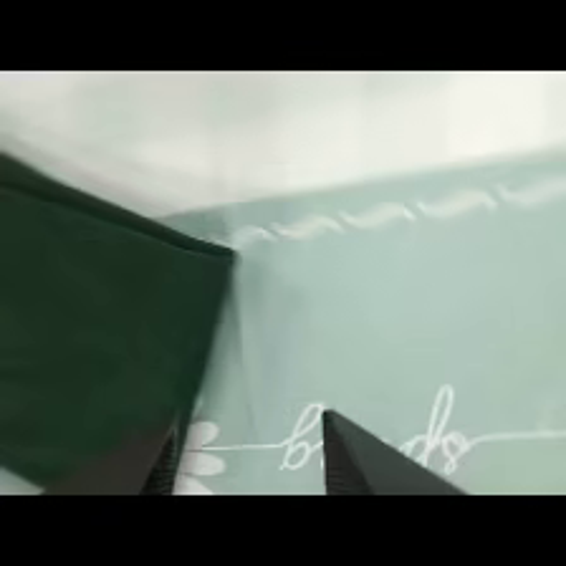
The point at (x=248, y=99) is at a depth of 30.6 cm.
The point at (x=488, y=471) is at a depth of 28.5 cm.
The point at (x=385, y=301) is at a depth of 29.3 cm.
